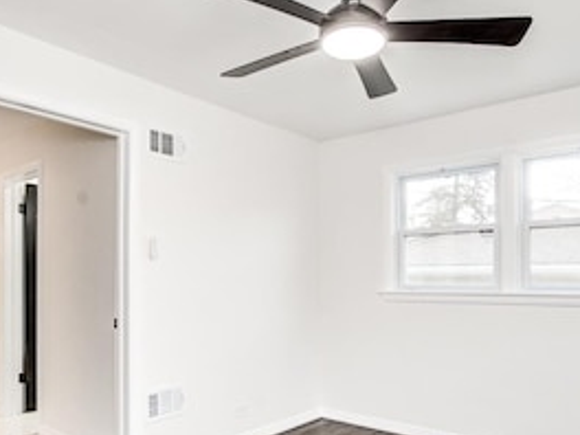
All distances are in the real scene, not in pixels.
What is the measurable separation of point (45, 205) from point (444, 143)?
121 inches

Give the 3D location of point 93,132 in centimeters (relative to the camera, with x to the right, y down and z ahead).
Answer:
(-126, -52, 352)

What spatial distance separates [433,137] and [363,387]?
2.13 m

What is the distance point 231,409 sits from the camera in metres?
3.77

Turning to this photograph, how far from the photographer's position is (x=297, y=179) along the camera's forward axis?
182 inches

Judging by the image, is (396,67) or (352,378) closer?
(396,67)

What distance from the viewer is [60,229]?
3906 mm

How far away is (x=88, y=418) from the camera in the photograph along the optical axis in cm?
354

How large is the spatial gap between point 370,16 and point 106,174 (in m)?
2.15

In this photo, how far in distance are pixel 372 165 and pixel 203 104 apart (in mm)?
1519

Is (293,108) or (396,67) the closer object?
(396,67)

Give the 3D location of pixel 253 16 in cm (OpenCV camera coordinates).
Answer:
(-16, -93, 262)

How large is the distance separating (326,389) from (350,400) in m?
0.27

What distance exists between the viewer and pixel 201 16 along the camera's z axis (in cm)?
264

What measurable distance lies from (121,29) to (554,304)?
3080 mm

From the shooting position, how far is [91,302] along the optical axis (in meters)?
3.58

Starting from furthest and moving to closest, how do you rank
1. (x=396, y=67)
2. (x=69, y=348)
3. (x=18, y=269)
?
(x=18, y=269) > (x=69, y=348) > (x=396, y=67)

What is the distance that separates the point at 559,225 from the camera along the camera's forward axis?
349 cm

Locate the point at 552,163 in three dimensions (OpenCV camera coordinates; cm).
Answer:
(180, -34, 360)

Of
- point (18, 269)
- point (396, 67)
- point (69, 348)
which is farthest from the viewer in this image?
point (18, 269)

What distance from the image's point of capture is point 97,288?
11.6 ft

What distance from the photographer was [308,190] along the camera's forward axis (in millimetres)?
4741

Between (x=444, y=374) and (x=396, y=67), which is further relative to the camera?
(x=444, y=374)
